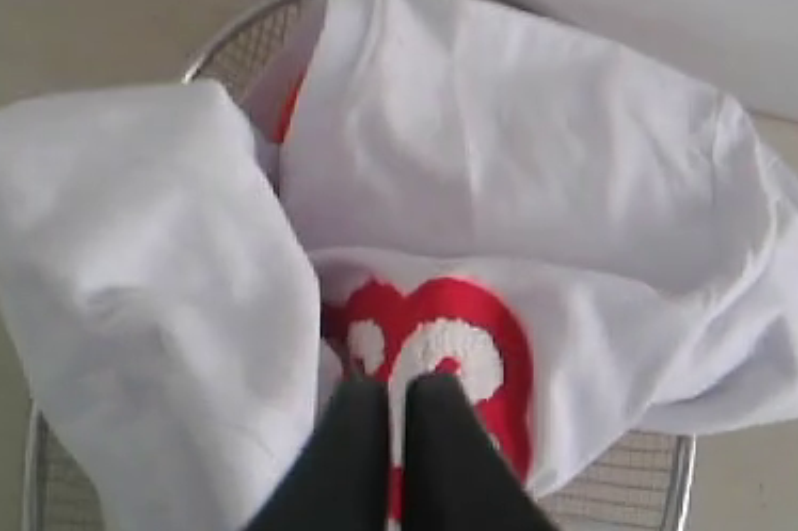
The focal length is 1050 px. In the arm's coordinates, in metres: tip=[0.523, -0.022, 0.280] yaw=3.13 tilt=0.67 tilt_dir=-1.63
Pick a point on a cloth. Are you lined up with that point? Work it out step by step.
Cloth: at (122, 222)
Going straight down, the gripper lands at: (365, 487)
Error right in the image ≈ -0.071 m
Error up in the image ≈ 0.066 m
Image right, in the arm's axes = (cos(yaw), sin(yaw)) = (cos(3.13), sin(3.13)) = (-1.000, 0.012)
Image up, in the arm's axes = (-sin(yaw), cos(yaw)) = (-0.012, -1.000)
Move = error right * image right + error up * image up = -0.071 * (-1.000, 0.012) + 0.066 * (-0.012, -1.000) = (0.070, -0.067) m
New position = tip + move = (0.523, -0.022) + (0.070, -0.067) = (0.593, -0.089) m
Length of the move = sqrt(0.070^2 + (-0.067)^2) = 0.097 m
Lined up (within 0.02 m)? 0.097 >= 0.02, so no
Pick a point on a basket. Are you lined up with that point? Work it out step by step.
Basket: at (634, 493)
Going straight down, the gripper lands at: (365, 487)
Error right in the image ≈ 0.098 m
Error up in the image ≈ 0.000 m
Image right, in the arm's axes = (cos(yaw), sin(yaw)) = (cos(3.13), sin(3.13)) = (-1.000, 0.012)
Image up, in the arm's axes = (-sin(yaw), cos(yaw)) = (-0.012, -1.000)
Move = error right * image right + error up * image up = 0.098 * (-1.000, 0.012) + 0.000 * (-0.012, -1.000) = (-0.098, 0.001) m
New position = tip + move = (0.523, -0.022) + (-0.098, 0.001) = (0.425, -0.021) m
Length of the move = sqrt((-0.098)^2 + 0.001^2) = 0.098 m
Lined up (within 0.02 m)? 0.098 >= 0.02, so no
